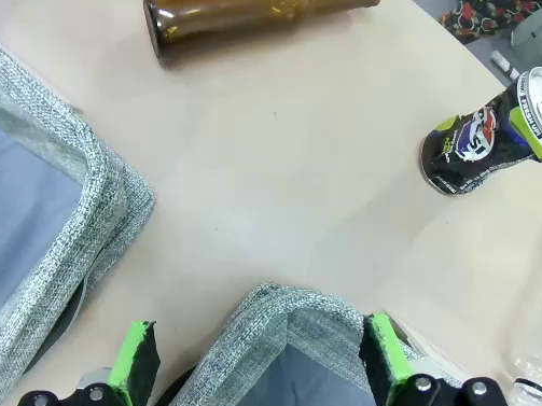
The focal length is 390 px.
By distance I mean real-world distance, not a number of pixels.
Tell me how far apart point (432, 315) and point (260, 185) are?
17.3cm

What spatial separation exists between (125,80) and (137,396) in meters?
0.238

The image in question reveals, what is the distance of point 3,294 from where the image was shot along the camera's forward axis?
223 millimetres

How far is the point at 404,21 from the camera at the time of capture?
334 millimetres

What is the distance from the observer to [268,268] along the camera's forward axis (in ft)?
0.878

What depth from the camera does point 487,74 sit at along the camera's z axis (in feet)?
1.143

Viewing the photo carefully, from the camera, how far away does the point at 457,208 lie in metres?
0.308

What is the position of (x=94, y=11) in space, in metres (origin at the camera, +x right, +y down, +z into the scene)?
(-0.147, -0.163, 0.276)

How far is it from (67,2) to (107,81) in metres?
0.096

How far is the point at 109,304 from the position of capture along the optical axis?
9.49 inches

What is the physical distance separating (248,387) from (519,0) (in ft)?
3.744

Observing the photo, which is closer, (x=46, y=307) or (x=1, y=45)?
(x=46, y=307)

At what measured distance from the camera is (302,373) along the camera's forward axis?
25.2 centimetres

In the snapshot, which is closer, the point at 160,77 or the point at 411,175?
the point at 160,77

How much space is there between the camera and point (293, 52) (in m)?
0.302

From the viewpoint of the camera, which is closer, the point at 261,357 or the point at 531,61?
the point at 261,357

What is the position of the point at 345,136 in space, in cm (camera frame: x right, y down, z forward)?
(5.8, -5.2, 29.7)
